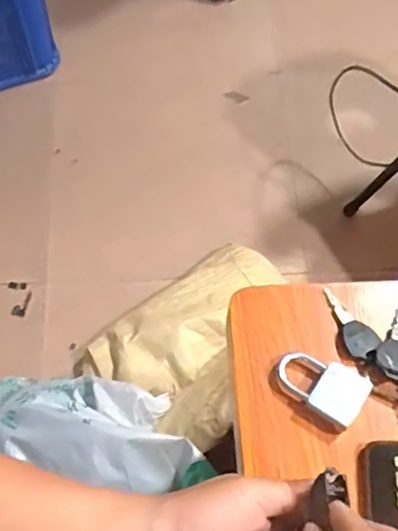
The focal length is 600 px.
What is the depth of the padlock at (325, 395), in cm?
42.6
